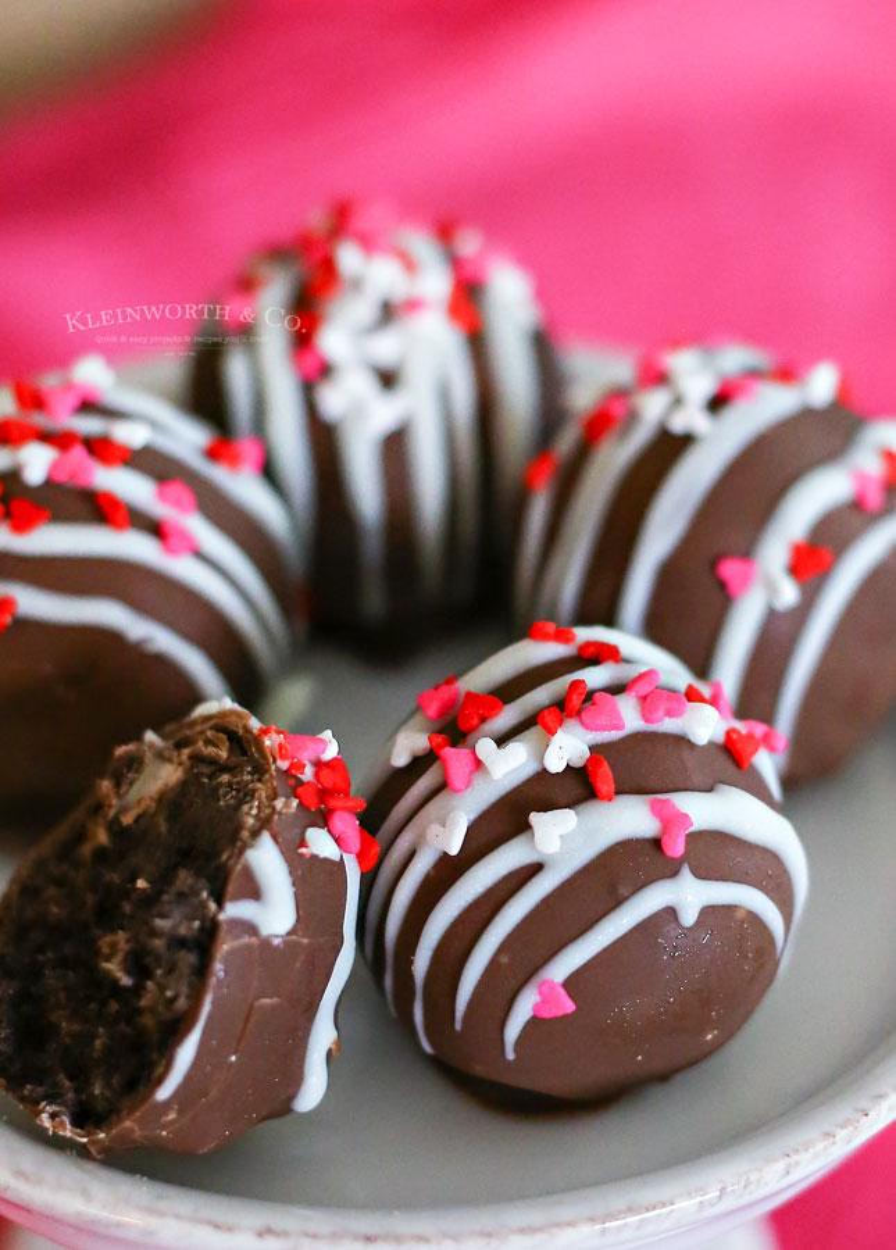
Question: please estimate depth for the chocolate truffle at (579, 867)
Answer: 0.159 metres.

Question: From where this photo was taken, how far away is pixel (97, 592)?
Answer: 0.184 metres.

Question: Could you estimate how far pixel (63, 731) is from the camera?
Answer: 0.186 metres.

Question: Estimate the real-world distance between pixel (97, 592) and the chocolate truffle at (579, 867).
Answer: 0.053 metres.

Question: Tell me the distance from the viewpoint to pixel (332, 392).
Answer: 0.208 metres.

Question: Determine whether pixel (471, 881) is located at a distance greater than 0.3 metres from the camera.
Answer: Nope.

Question: Determine the distance from pixel (63, 731) to pixel (332, 392).
Answer: 0.046 metres.

